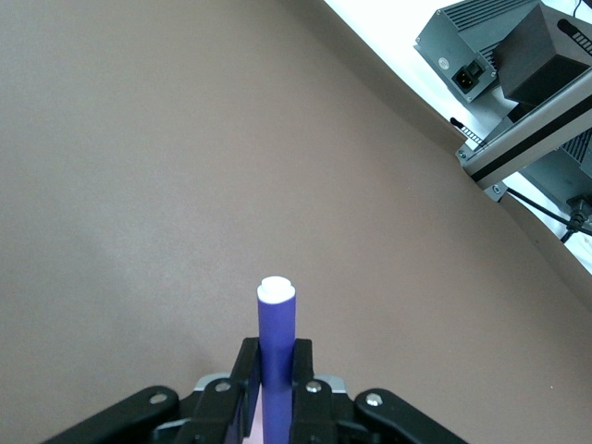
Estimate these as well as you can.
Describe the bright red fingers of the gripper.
The gripper's fingers are black, not bright red.
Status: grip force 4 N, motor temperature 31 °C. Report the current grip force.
4 N
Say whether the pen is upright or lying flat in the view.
The pen is upright in the view.
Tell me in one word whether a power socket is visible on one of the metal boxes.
Yes
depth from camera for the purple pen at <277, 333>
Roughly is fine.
Approximately 6 inches
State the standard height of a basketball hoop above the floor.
10 feet (about 3.05 m)
